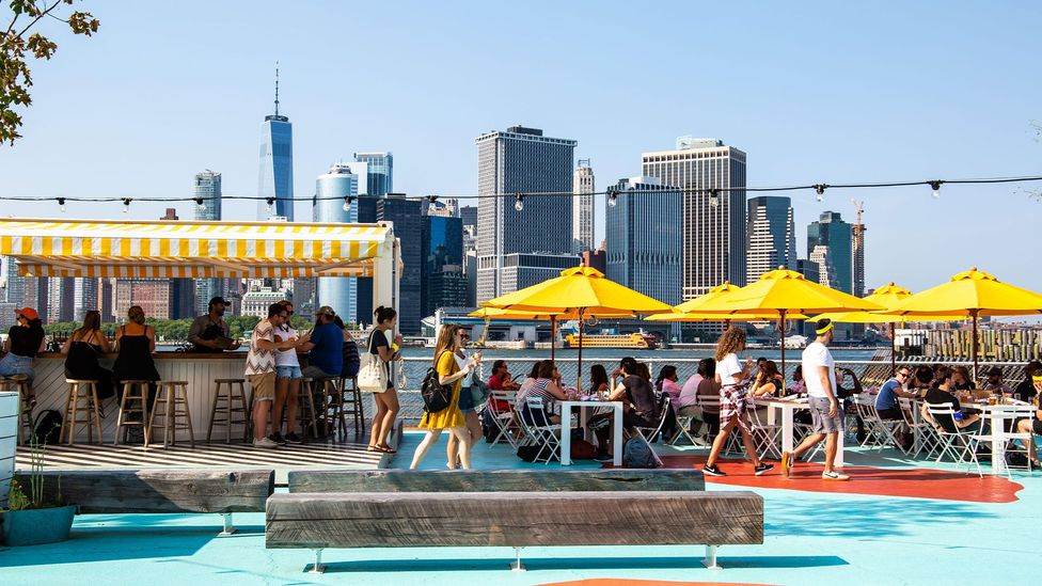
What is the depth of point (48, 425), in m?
10.641
